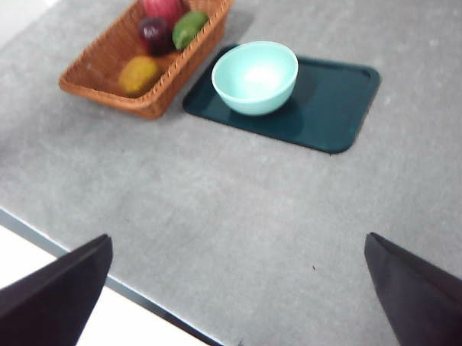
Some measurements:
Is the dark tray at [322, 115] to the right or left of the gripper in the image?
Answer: right
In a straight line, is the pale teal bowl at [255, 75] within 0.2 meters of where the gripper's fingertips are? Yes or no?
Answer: no
